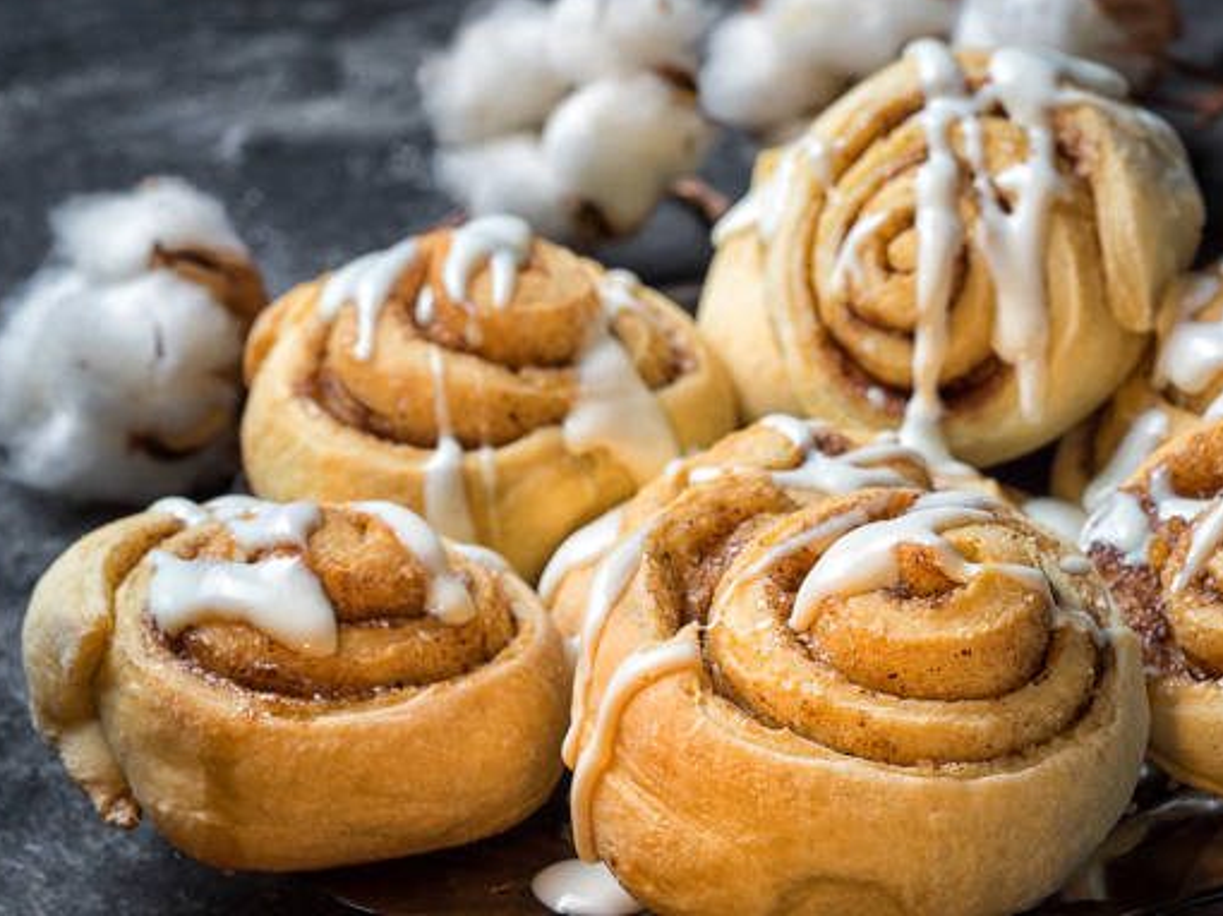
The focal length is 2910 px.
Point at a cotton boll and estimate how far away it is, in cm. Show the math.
Location: (140, 226)
Edge pixels: (56, 233), (226, 219)
Size in the image = √((226 - 56)² + (233 - 219)²) = 171 px
Actual size ≈ 3.0 cm
Distance from the camera = focal length × actual size / size in the image = 2910 × 3.0 / 171 = 51.1 cm
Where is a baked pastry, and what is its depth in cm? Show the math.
Location: (847, 703)
Edge pixels: (574, 698), (1145, 708)
Size in the image = √((1145 - 574)² + (708 - 698)²) = 571 px
Actual size ≈ 7.8 cm
Distance from the camera = focal length × actual size / size in the image = 2910 × 7.8 / 571 = 39.8 cm
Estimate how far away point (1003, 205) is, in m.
0.477
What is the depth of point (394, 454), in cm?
46.4
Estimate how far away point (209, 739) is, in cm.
40.6
